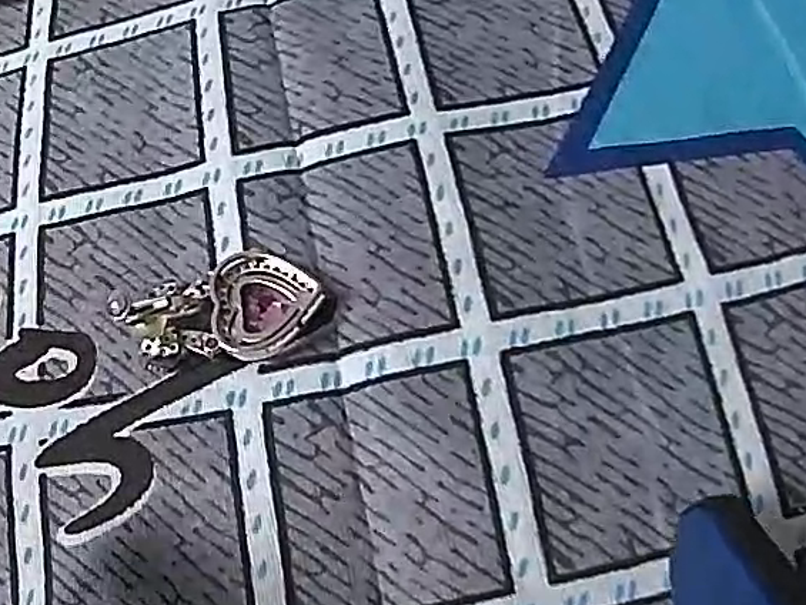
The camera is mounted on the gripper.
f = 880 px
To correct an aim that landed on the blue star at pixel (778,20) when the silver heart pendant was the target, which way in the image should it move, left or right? Left.
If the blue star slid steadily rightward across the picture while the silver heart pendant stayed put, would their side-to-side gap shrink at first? No.
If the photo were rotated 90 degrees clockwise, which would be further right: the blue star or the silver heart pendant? The blue star.
